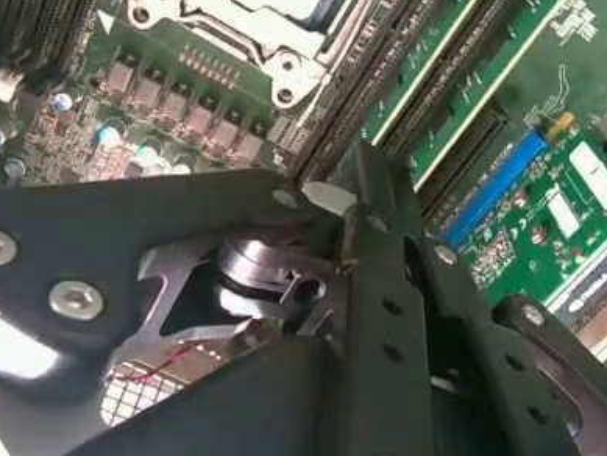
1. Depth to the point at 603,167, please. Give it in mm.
179 millimeters
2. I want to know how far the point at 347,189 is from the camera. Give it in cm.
15 centimeters
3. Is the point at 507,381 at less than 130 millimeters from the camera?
Yes
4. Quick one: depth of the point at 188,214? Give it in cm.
10 centimeters
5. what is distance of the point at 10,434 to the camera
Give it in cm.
7 centimeters
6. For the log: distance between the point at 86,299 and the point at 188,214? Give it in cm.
3 centimeters
